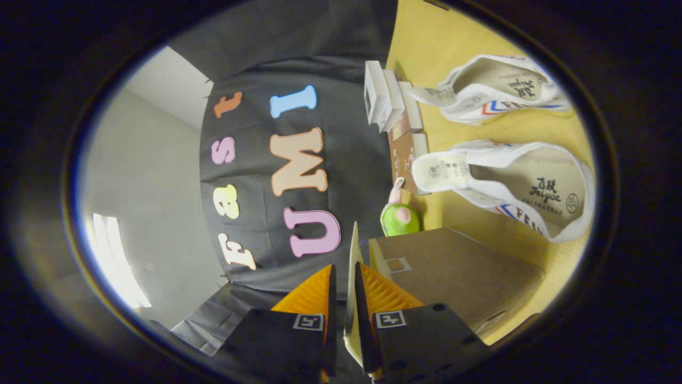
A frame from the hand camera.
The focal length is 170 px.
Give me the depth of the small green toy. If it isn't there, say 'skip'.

17.3 in

